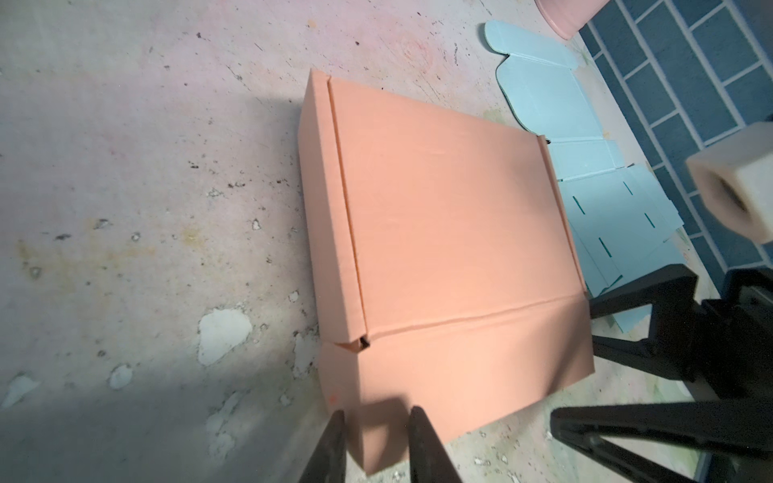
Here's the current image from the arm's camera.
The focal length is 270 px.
Operator: sideways + vertical offset from gripper axis to the box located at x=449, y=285
In inches, please. Reply in plain English.
Robot: Go 1.2 inches right and 1.2 inches up.
Operator: Tell me how much farther the gripper must advance to line up with the box. In inches, please. Reply in plain English.
Robot: It's 1.3 inches.
